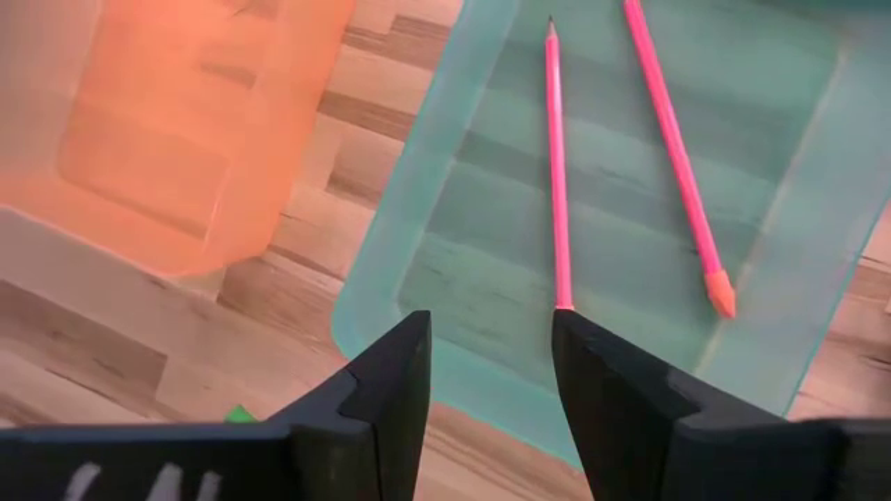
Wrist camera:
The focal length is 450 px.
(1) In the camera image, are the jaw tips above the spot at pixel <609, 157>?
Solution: No.
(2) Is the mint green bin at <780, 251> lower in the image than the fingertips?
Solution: No.
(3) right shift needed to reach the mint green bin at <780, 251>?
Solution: Yes
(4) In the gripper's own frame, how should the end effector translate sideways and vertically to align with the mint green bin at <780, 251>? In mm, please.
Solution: To center the mint green bin at <780, 251> on the tool axis, the gripper moves 162 mm right and 28 mm down.
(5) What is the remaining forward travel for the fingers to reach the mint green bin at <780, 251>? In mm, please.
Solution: Along where the gripper points, the separation between its tips and the mint green bin at <780, 251> is 127 mm.
